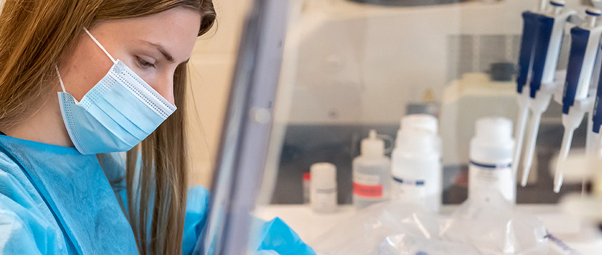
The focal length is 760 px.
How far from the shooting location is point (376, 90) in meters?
1.58

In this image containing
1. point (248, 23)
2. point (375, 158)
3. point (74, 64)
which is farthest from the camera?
point (375, 158)

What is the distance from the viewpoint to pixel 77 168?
3.57 feet

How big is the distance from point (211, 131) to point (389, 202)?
2.11 ft

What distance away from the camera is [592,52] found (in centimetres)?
109

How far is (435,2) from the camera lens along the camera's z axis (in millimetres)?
1457

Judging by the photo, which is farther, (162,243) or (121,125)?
(162,243)

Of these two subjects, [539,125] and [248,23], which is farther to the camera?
[539,125]

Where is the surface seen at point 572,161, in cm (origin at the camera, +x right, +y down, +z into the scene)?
(39, 5, 104)

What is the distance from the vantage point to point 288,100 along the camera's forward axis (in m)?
0.65

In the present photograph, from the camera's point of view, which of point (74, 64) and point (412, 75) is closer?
point (74, 64)

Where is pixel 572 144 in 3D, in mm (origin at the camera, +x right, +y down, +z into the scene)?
(446, 29, 1203)

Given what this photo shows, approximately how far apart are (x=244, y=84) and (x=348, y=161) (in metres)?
1.05

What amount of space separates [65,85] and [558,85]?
771 mm

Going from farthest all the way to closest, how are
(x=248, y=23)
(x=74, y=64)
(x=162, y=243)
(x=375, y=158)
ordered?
(x=375, y=158)
(x=162, y=243)
(x=74, y=64)
(x=248, y=23)

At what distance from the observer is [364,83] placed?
158cm

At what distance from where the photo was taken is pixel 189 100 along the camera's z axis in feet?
5.94

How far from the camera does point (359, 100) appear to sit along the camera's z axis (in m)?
1.59

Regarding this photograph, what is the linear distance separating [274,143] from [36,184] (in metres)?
0.53

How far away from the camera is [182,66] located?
3.83 feet

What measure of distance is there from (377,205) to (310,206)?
240mm

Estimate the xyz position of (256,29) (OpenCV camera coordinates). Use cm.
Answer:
(-3, -7, 54)

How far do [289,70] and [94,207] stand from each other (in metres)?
0.57
